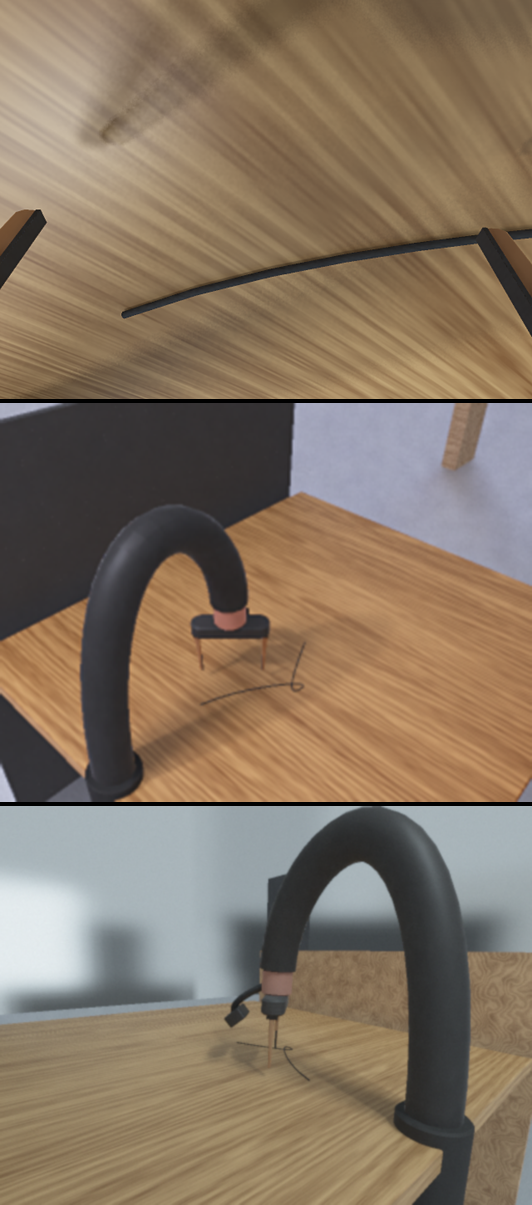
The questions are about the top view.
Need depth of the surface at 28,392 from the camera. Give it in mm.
197mm
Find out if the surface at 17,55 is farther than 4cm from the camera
yes
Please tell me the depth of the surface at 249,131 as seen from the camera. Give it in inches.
3.9in
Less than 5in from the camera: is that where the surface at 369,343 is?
no
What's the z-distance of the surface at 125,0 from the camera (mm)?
79mm
